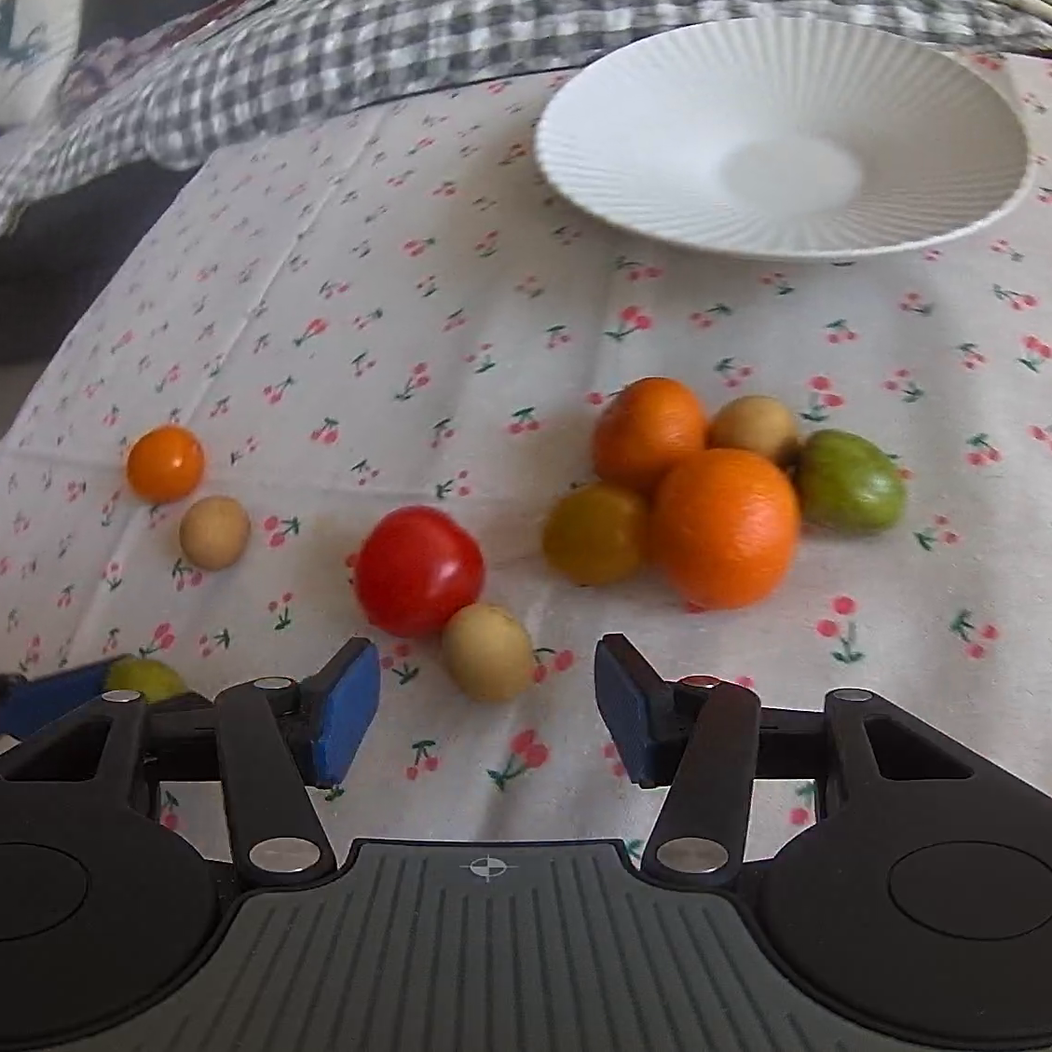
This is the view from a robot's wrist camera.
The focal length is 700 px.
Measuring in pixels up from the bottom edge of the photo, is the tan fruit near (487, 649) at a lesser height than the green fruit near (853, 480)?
Yes.
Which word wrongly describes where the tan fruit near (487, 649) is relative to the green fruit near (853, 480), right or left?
Right.
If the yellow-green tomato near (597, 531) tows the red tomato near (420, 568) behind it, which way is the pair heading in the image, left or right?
Right.
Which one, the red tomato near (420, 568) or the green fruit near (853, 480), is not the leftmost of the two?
The green fruit.
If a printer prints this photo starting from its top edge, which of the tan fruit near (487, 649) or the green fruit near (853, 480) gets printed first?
The green fruit.
